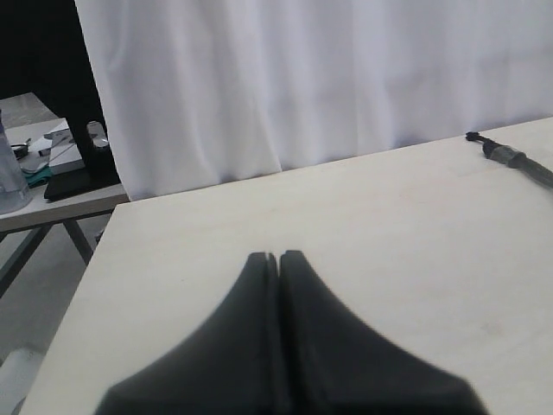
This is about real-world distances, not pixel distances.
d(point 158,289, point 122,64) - 31.7 centimeters
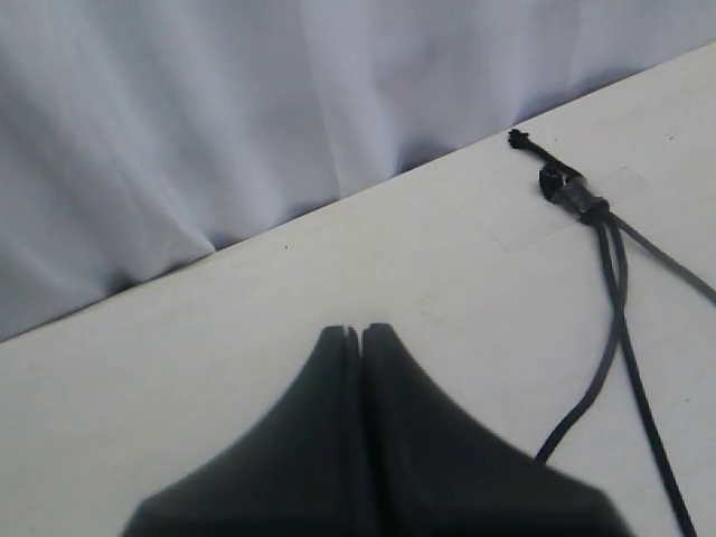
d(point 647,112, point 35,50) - 51.9 centimeters
